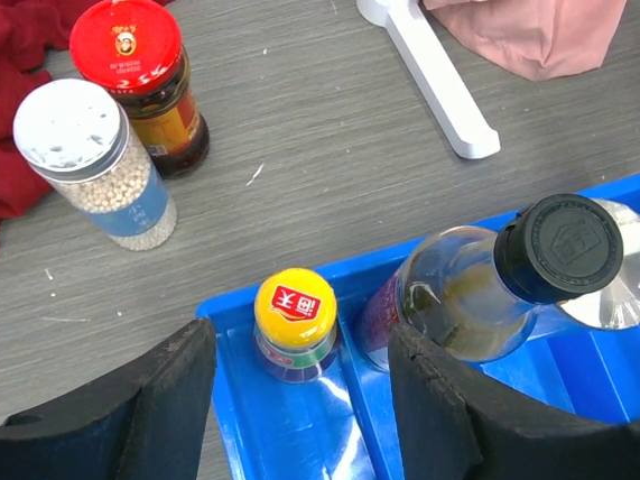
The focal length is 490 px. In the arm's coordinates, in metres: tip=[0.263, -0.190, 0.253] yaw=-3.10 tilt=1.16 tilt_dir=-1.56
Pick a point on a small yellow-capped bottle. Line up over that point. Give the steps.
Small yellow-capped bottle: at (296, 303)
Where the gripper would land: (293, 351)
Error right in the image: about 0.000 m
Error up in the image: about 0.018 m
Image right, in the arm's axes = (cos(yaw), sin(yaw)) = (cos(-3.10), sin(-3.10)) = (-0.999, -0.042)
Image up, in the arm's axes = (-sin(yaw), cos(yaw)) = (0.042, -0.999)
Move = error right * image right + error up * image up = 0.000 * (-0.999, -0.042) + 0.018 * (0.042, -0.999) = (0.001, -0.018) m
New position = tip + move = (0.263, -0.190) + (0.001, -0.018) = (0.264, -0.208) m
Length of the move = sqrt(0.001^2 + (-0.018)^2) = 0.018 m
Already lined up (within 0.02 m)? 0.018 < 0.02, so yes
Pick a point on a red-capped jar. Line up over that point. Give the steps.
Red-capped jar: at (128, 53)
Where the gripper would land: (293, 351)
Error right in the image: about -0.099 m
Error up in the image: about 0.180 m
Image right, in the arm's axes = (cos(yaw), sin(yaw)) = (cos(-3.10), sin(-3.10)) = (-0.999, -0.042)
Image up, in the arm's axes = (-sin(yaw), cos(yaw)) = (0.042, -0.999)
Move = error right * image right + error up * image up = -0.099 * (-0.999, -0.042) + 0.180 * (0.042, -0.999) = (0.106, -0.176) m
New position = tip + move = (0.263, -0.190) + (0.106, -0.176) = (0.369, -0.366) m
Length of the move = sqrt(0.106^2 + (-0.176)^2) = 0.205 m
Already lined up (within 0.02 m)? 0.205 >= 0.02, so no
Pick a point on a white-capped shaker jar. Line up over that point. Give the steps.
White-capped shaker jar: at (79, 145)
Where the gripper would land: (293, 351)
Error right in the image: about -0.114 m
Error up in the image: about 0.113 m
Image right, in the arm's axes = (cos(yaw), sin(yaw)) = (cos(-3.10), sin(-3.10)) = (-0.999, -0.042)
Image up, in the arm's axes = (-sin(yaw), cos(yaw)) = (0.042, -0.999)
Move = error right * image right + error up * image up = -0.114 * (-0.999, -0.042) + 0.113 * (0.042, -0.999) = (0.119, -0.108) m
New position = tip + move = (0.263, -0.190) + (0.119, -0.108) = (0.382, -0.298) m
Length of the move = sqrt(0.119^2 + (-0.108)^2) = 0.161 m
Already lined up (within 0.02 m)? 0.161 >= 0.02, so no
